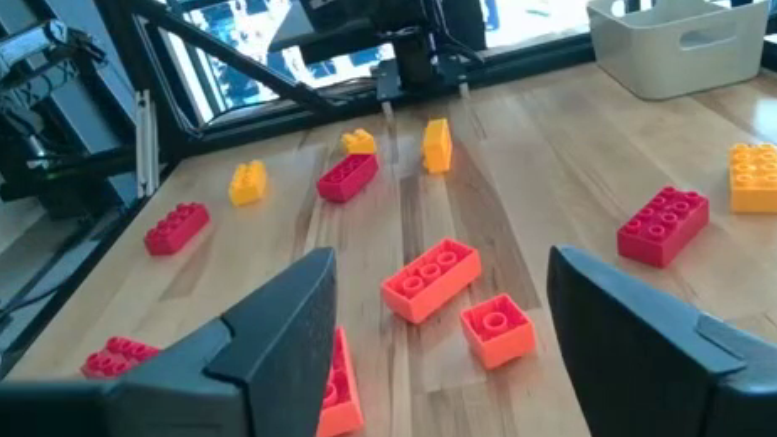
An arm moving in from the image's left side grabs the first object it reaches horizontally. Which is it, the orange block at pixel (433,278) or the yellow-orange block at pixel (759,184)?

the orange block

If the red block at pixel (668,222) and the orange block at pixel (433,278) were packed in a box in reverse order from how the photo shows them, which side would the orange block at pixel (433,278) be on, left or right?

right

Ranking the objects by how close they appear to the image's bottom edge, closest first, does the orange block at pixel (433,278) rank above the yellow-orange block at pixel (759,184)?

yes

With a dark bar growing down from the image's top, would the orange block at pixel (433,278) stay uncovered longer than the yellow-orange block at pixel (759,184)?

yes

